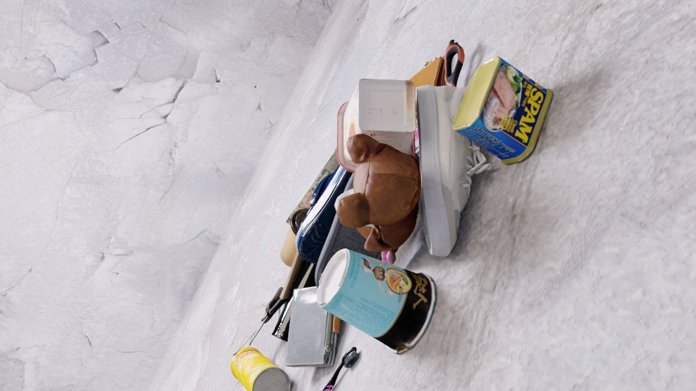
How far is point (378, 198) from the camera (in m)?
0.59
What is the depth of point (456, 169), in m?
0.61
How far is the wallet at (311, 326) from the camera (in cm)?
82.9
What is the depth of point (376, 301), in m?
0.57
